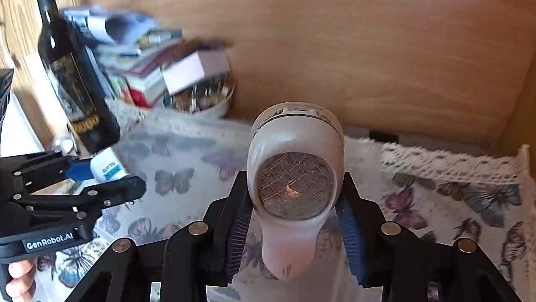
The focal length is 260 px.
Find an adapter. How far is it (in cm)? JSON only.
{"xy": [107, 168], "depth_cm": 19.0}
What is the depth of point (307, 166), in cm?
10.1
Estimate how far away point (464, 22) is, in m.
0.244
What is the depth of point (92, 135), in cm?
30.5
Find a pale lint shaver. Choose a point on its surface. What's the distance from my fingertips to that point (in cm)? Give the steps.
Where the fingertips would meet: at (294, 188), depth: about 12.9 cm
Pale lint shaver: at (295, 175), depth: about 10.1 cm
Ahead = object depth - fingertip depth = 10.1 - 12.9 = -2.8 cm
Right of the fingertips: about 0.0 cm
Down from the fingertips: about -1.3 cm
Straight-line distance = sqrt(ahead^2 + right^2 + down^2) = sqrt((-2.8)^2 + 0.0^2 + (-1.3)^2) = 3.1 cm
